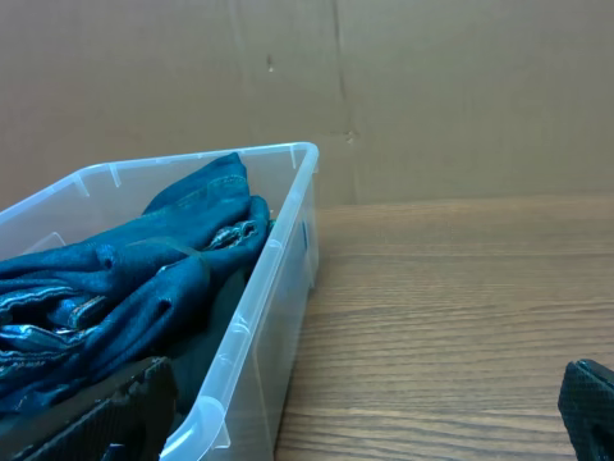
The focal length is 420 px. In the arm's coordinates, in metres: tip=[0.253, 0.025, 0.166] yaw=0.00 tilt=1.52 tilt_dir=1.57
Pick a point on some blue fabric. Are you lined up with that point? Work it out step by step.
Blue fabric: pixel (73, 306)
Where the gripper would land if it went straight down: below the picture
Error right in the picture ≈ -0.164 m
Error up in the picture ≈ 0.109 m
Picture right, in the arm's axes = (cos(yaw), sin(yaw)) = (cos(0.00), sin(0.00)) = (1.000, 0.000)
Picture up, in the arm's axes = (-sin(yaw), cos(yaw)) = (0.000, 1.000)
Move = error right * picture right + error up * picture up = -0.164 * (1.000, 0.000) + 0.109 * (0.000, 1.000) = (-0.164, 0.109) m
Goal = tip + move = (0.253, 0.025) + (-0.164, 0.109) = (0.089, 0.134) m
Distance to move = sqrt((-0.164)^2 + 0.109^2) = 0.197 m
Lined up (within 0.02 m)? 0.197 >= 0.02, so no
